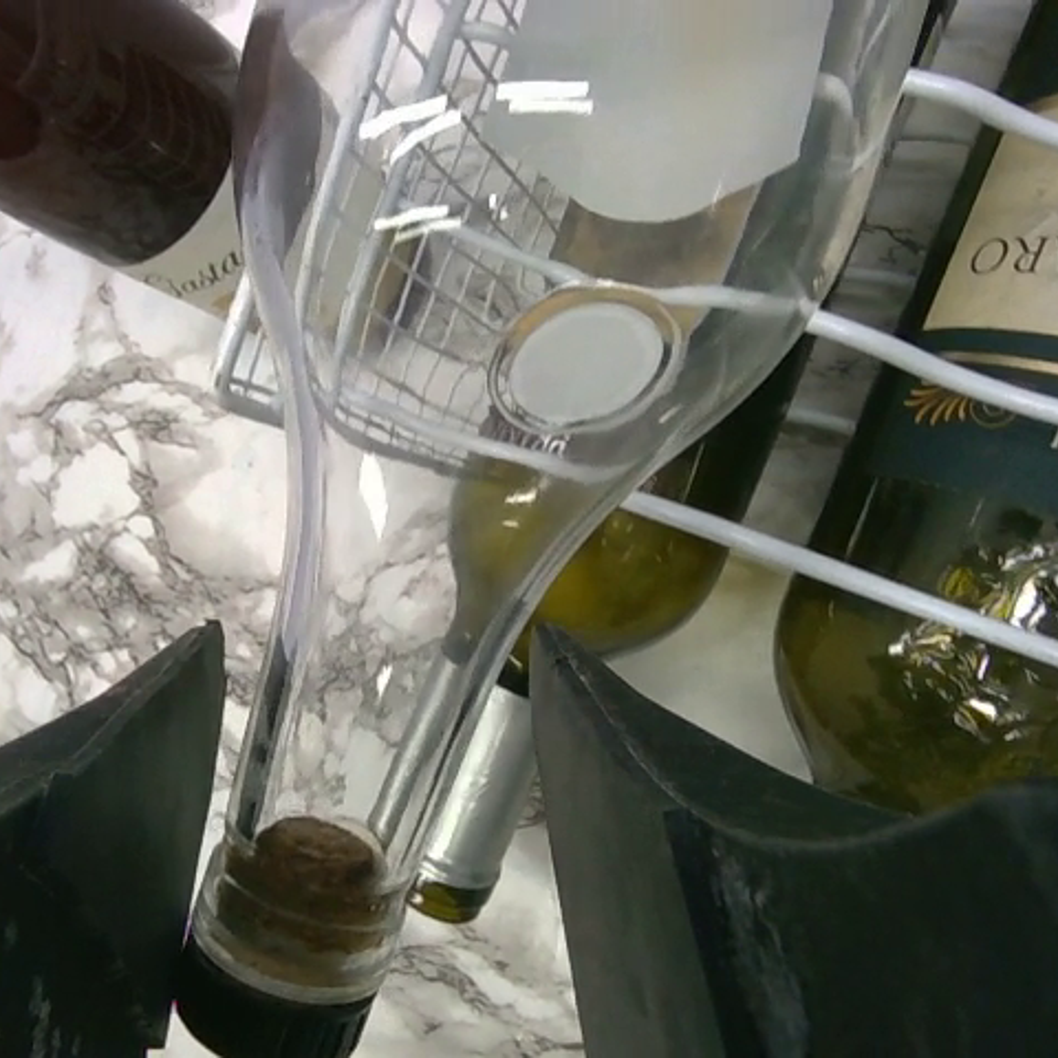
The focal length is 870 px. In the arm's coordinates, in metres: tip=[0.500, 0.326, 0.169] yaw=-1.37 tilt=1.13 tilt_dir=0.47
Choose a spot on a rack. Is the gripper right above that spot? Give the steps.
Rack: pixel (395, 417)
Spot straight below the gripper: (628, 667)
Offset right in the picture ≈ 0.026 m (measured in the arm's xy plane; from this camera angle, the point appears left of the landing spot)
Offset up in the picture ≈ 0.027 m
Picture right, in the arm's axes = (cos(yaw), sin(yaw)) = (cos(-1.37), sin(-1.37)) = (0.199, -0.980)
Picture up, in the arm's axes = (-sin(yaw), cos(yaw)) = (0.980, 0.199)
Move = offset right × picture right + offset up × picture up = 0.026 × (0.199, -0.980) + 0.027 × (0.980, 0.199) = (0.032, -0.020) m
Target = tip + move = (0.500, 0.326) + (0.032, -0.020) = (0.532, 0.306) m
Distance to move = √(0.032² + (-0.020)²) = 0.038 m
Lined up (within 0.02 m)? 0.038 ≥ 0.02, so no
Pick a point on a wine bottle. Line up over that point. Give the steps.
Wine bottle: pixel (968, 501)
Spot straight below the gripper: (628, 667)
Offset right in the picture ≈ 0.093 m
Offset up in the picture ≈ 0.027 m
Picture right, in the arm's axes = (cos(yaw), sin(yaw)) = (cos(-1.37), sin(-1.37)) = (0.199, -0.980)
Picture up, in the arm's axes = (-sin(yaw), cos(yaw)) = (0.980, 0.199)
Move = offset right × picture right + offset up × picture up = 0.093 × (0.199, -0.980) + 0.027 × (0.980, 0.199) = (0.045, -0.086) m
Target = tip + move = (0.500, 0.326) + (0.045, -0.086) = (0.545, 0.240) m
Distance to move = √(0.045² + (-0.086)²) = 0.097 m
Lined up before moving (within 0.02 m)? 0.097 ≥ 0.02, so no
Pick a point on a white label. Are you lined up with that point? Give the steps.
White label: pixel (199, 270)
Spot straight below the gripper: (628, 667)
Offset right in the picture ≈ -0.092 m
Offset up in the picture ≈ 0.118 m
Picture right, in the arm's axes = (cos(yaw), sin(yaw)) = (cos(-1.37), sin(-1.37)) = (0.199, -0.980)
Picture up, in the arm's axes = (-sin(yaw), cos(yaw)) = (0.980, 0.199)
Move = offset right × picture right + offset up × picture up = -0.092 × (0.199, -0.980) + 0.118 × (0.980, 0.199) = (0.097, 0.114) m
Target = tip + move = (0.500, 0.326) + (0.097, 0.114) = (0.597, 0.440) m
Distance to move = √(0.097² + 0.114²) = 0.150 m
Lined up (within 0.02 m)? 0.150 ≥ 0.02, so no
